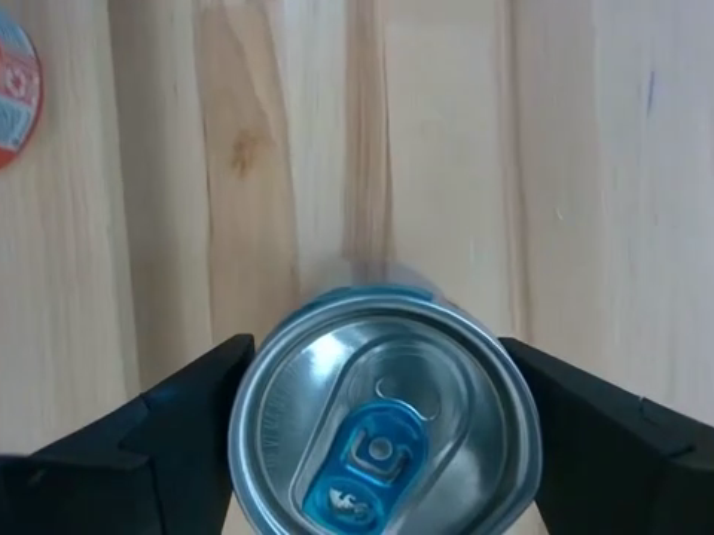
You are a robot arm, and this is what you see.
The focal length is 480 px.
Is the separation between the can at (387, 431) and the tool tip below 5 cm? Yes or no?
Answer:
yes
